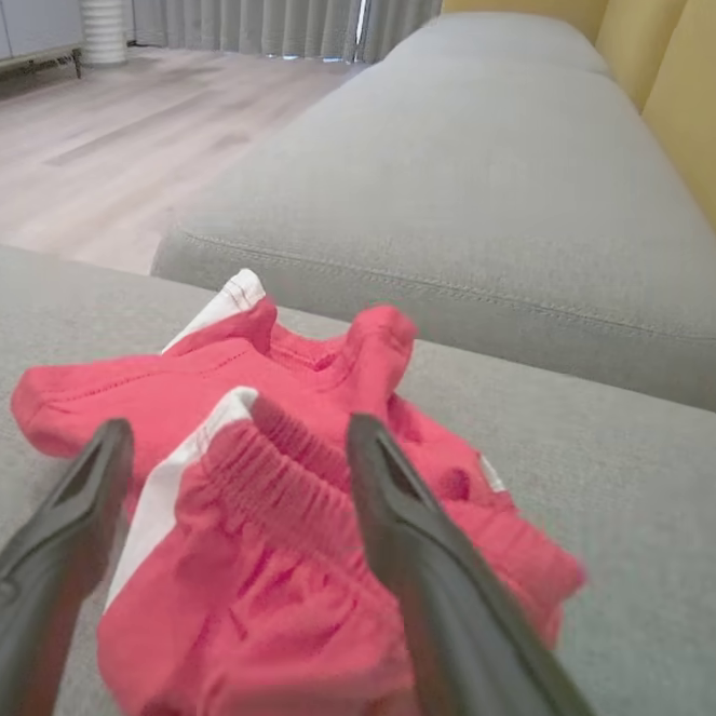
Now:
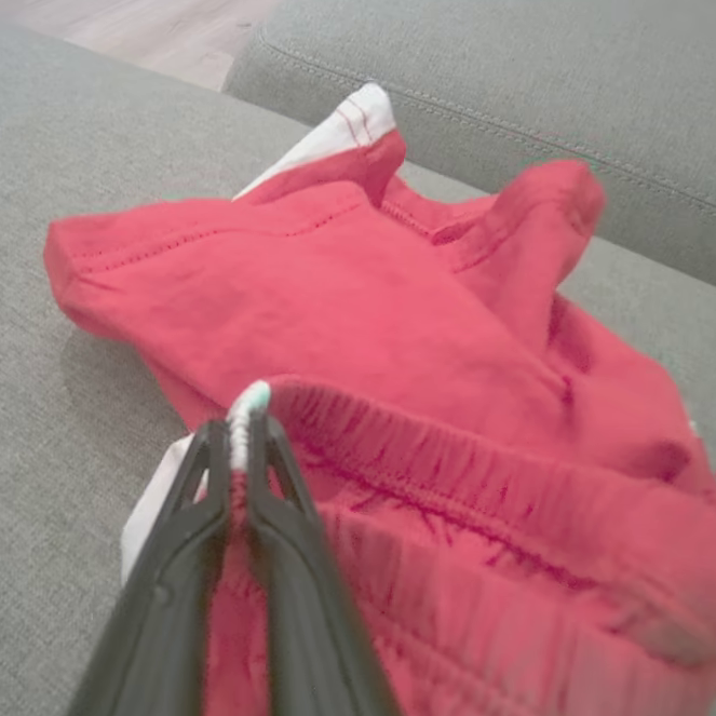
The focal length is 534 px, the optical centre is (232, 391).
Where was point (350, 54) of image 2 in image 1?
[247, 233]
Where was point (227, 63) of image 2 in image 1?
[155, 244]
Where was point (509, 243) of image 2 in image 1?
[354, 364]
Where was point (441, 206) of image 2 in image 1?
[317, 343]
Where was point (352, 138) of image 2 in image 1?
[236, 306]
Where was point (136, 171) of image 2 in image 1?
[81, 345]
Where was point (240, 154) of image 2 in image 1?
[162, 323]
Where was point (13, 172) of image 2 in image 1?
out of view
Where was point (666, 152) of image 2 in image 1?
[502, 275]
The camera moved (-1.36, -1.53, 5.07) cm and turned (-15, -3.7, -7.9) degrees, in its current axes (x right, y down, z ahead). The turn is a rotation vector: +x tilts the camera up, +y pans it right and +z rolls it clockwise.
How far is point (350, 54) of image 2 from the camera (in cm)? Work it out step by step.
Same point in image 1: (247, 233)
Lens distortion: small
With the camera's turn undone = (247, 233) rotated by (15, 3.7, 7.9) degrees = (321, 70)
Disparity in x = 321 - 350 = -29 px
Pixels from centre = 321 - 232 = 89 px
Depth = (focal length * move right - pixels from centre * move ahead) / disparity = (534 * (-1.36) - 89 * 5.07) / (-29) = (-726.24 - 451.23) / (-29) = -1177.47 / (-29) = 40.6 cm
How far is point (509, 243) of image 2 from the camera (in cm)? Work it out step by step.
Same point in image 1: (354, 364)
Lens distortion: small
With the camera's turn undone = (354, 364) rotated by (15, 3.7, 7.9) degrees = (410, 238)
Disparity in x = 410 - 509 = -99 px
Pixels from centre = 410 - 232 = 178 px
Depth = (focal length * move right - pixels from centre * move ahead) / disparity = (534 * (-1.36) - 178 * 5.07) / (-99) = (-726.24 - 902.46) / (-99) = -1628.7 / (-99) = 16.5 cm
